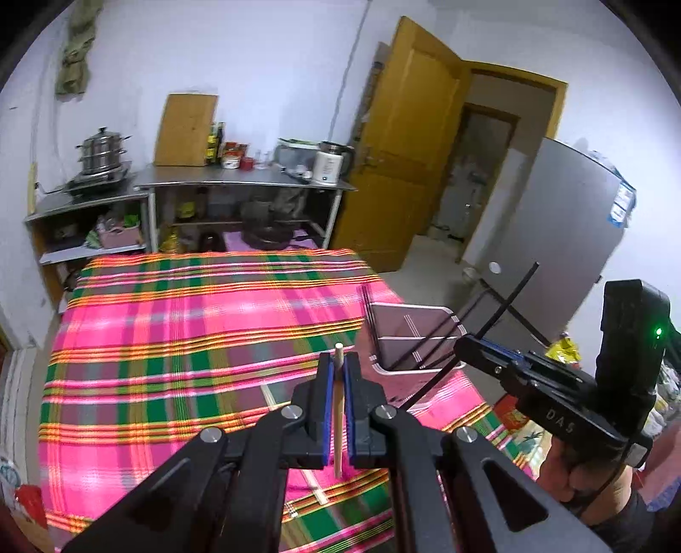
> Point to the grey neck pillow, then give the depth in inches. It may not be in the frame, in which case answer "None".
None
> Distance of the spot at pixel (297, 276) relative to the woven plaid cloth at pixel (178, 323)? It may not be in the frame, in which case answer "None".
11.7 inches.
